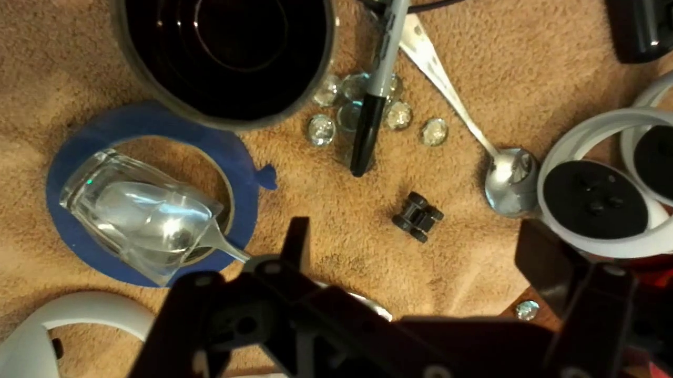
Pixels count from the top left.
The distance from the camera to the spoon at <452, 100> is 0.238 m.
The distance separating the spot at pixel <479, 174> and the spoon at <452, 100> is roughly 0.058 m.
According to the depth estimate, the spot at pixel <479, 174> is 0.264 m from the camera.
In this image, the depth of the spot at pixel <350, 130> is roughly 0.238 m.
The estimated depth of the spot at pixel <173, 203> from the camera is 0.198 m.
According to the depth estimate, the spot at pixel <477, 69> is 0.236 m from the camera.
